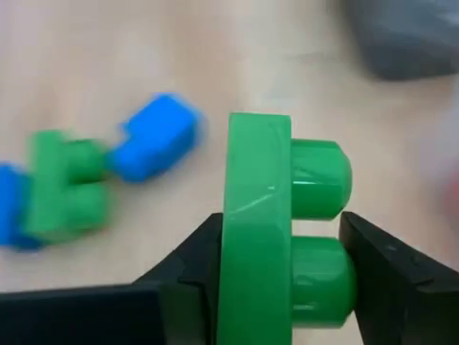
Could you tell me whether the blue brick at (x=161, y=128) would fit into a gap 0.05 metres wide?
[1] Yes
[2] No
[1]
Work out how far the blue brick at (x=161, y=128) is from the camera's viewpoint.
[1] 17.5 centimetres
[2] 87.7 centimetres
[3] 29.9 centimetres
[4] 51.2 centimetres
[1]
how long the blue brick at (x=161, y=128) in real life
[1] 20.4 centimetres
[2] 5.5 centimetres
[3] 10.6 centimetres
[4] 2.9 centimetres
[2]
